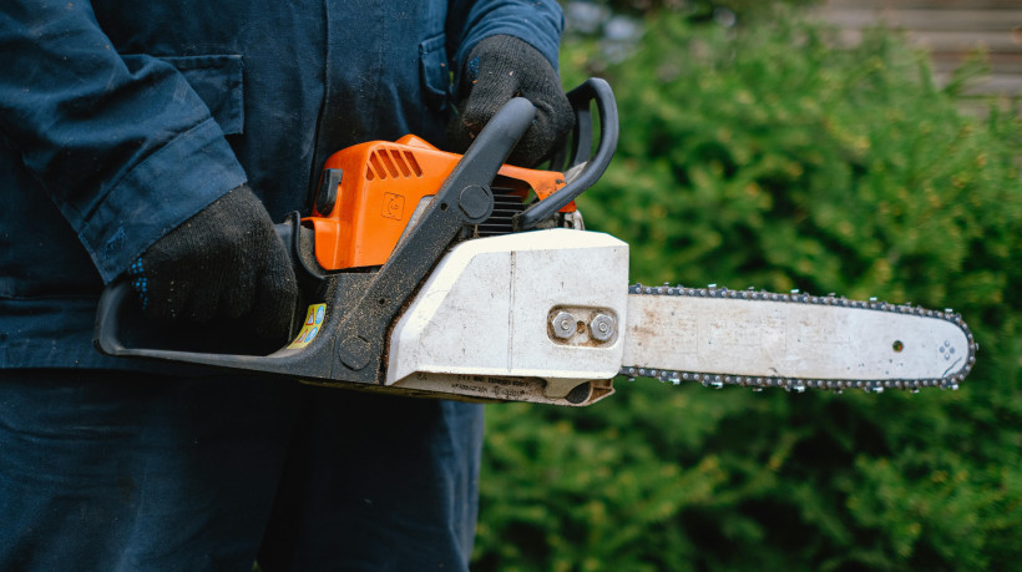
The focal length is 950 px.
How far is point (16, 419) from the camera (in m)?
0.73
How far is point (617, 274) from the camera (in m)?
0.76
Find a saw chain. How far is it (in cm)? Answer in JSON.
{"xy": [802, 383], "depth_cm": 86.5}
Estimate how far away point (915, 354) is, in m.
0.91
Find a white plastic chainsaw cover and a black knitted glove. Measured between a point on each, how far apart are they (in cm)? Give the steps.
White plastic chainsaw cover: at (516, 309), depth ~ 73.0 cm
Black knitted glove: at (221, 268), depth ~ 70.6 cm
Offset in the image plane ~ 22.3 cm
Depth offset = 73.0 - 70.6 = 2.4 cm
Straight-line distance = sqrt(offset in the image plane**2 + depth offset**2) = sqrt(22.3**2 + 2.4**2) = 22.4 cm
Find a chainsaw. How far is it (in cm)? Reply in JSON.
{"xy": [537, 290], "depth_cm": 73.5}
